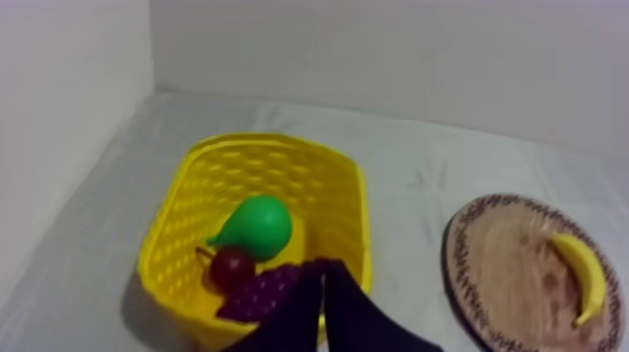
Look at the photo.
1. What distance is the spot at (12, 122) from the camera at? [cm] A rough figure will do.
31
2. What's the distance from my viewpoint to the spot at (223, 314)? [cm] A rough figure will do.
31
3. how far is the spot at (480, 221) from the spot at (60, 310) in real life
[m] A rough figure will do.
0.55
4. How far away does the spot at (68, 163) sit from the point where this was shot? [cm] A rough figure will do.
43
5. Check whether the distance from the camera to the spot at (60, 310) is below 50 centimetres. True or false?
True.
